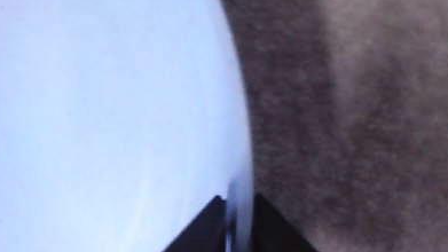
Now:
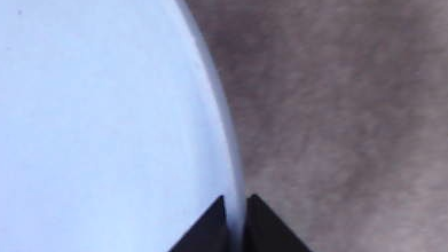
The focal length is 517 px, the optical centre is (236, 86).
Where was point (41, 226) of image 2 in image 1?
out of view
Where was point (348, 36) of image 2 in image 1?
[414, 133]
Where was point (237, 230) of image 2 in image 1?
on the gripper
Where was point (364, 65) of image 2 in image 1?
[443, 191]
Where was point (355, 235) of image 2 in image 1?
out of view
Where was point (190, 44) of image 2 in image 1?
moved
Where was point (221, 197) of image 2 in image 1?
on the gripper
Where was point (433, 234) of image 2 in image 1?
out of view
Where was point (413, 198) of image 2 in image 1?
out of view
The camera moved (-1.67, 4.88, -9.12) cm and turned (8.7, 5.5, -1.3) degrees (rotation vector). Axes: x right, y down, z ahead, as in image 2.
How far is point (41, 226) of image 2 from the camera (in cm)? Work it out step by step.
Same point in image 1: out of view, so can't triangulate
Depth ≈ 18.0 cm
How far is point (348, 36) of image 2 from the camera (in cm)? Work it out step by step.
Same point in image 1: (414, 133)
Lens distortion: small
Without the rotation = (414, 133) rotated by (-8.7, -5.5, 1.3) degrees = (362, 215)
Parallax in y = 215 - 36 = 179 px
Pixels from centre = 215 - 86 = 129 px
Depth = (focal length · move down - pixels from centre · move ahead) / parallax = (517 · 4.88 - 129 · (-9.12)) / 179 = (2522.96 - (-1176.48)) / 179 = 3699.44 / 179 = 20.7 cm
